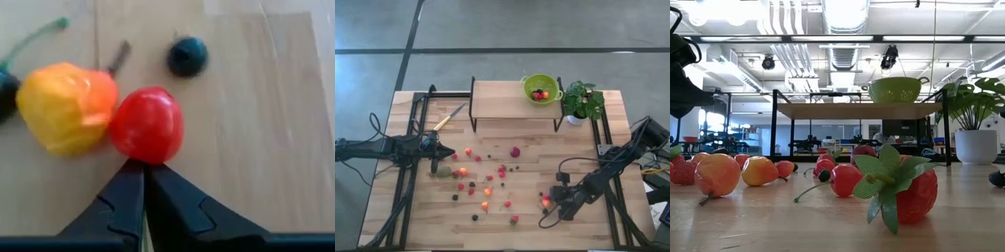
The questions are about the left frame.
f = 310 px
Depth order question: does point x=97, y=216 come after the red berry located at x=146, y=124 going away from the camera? no
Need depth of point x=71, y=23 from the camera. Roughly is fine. ~119 mm
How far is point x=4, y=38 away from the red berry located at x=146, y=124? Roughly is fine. ~70 mm
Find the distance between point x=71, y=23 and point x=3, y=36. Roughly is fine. ~28 mm
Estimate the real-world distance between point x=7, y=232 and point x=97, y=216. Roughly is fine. ~60 mm
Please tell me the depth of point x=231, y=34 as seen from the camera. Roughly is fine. ~127 mm
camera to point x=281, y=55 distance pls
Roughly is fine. ~128 mm
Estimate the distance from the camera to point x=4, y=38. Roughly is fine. ~115 mm
